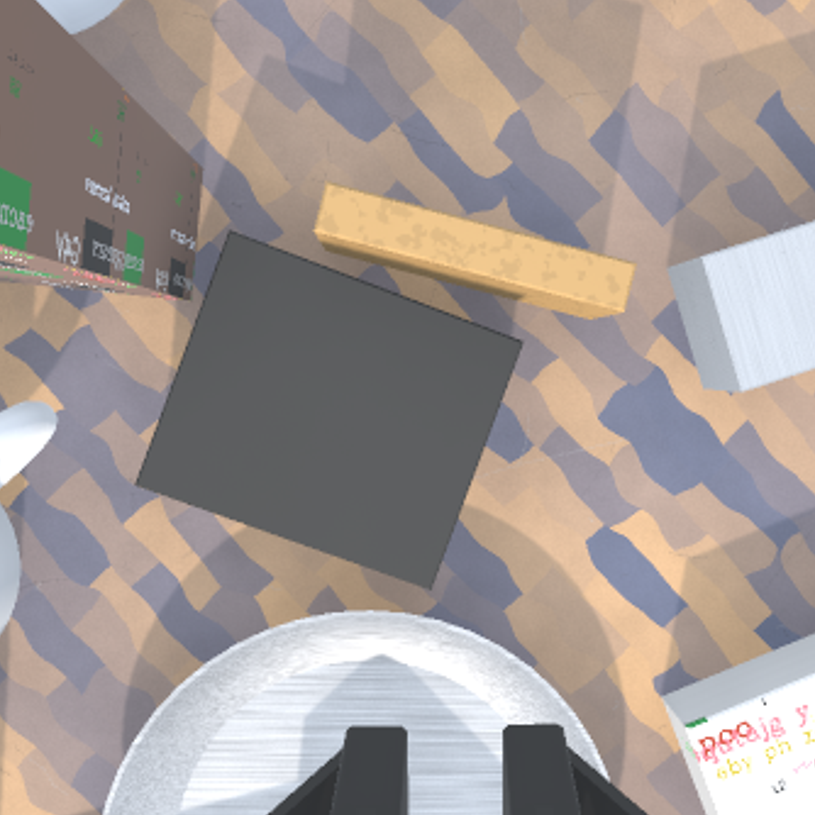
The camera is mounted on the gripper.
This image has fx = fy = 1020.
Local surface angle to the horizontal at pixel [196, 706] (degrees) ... 42°
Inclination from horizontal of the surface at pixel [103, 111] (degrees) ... 90°
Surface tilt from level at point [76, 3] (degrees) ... 85°
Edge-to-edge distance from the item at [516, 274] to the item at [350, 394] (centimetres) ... 0.7 cm
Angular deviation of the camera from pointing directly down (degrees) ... 3°
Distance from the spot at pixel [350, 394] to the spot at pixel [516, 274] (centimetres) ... 5.8 cm
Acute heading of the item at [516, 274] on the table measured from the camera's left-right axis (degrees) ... 14°
